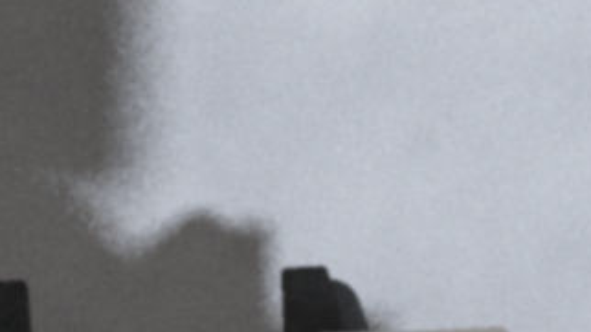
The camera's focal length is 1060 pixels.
**Question:** How far away from the viewer does the tray at [243, 74] sit? Roughly is fine. Reply in plain English.
**Answer:** Depth: 20 cm.

**Question:** Work out how far the tray at [243, 74] is from pixel [22, 61]. Roughly is fine. Reply in plain English.
**Answer:** About 4 cm apart.

**Question:** From the viewpoint of this shot, is pixel [221, 237] under 11 cm away? Return a boolean.
**Answer:** false

